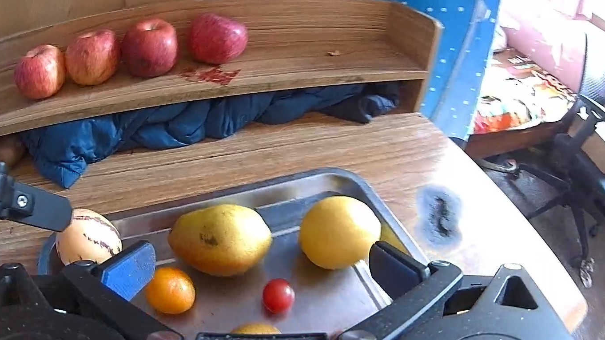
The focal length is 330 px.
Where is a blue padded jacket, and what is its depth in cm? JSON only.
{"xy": [169, 124], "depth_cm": 35.3}
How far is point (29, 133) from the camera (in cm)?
30.4
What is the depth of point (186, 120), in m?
0.36
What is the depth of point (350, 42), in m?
0.45
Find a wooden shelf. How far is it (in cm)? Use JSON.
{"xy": [303, 71], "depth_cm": 36.9}
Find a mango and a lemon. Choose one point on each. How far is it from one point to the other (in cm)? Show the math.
Mango: pixel (220, 240), depth ≈ 21.7 cm
Lemon: pixel (338, 231), depth ≈ 22.5 cm
Gap across the image ≈ 8.1 cm
Depth gap = 22.5 - 21.7 = 0.8 cm
Distance = √(gap across the image² + depth gap²) = √(8.1² + 0.8²) = 8.1 cm
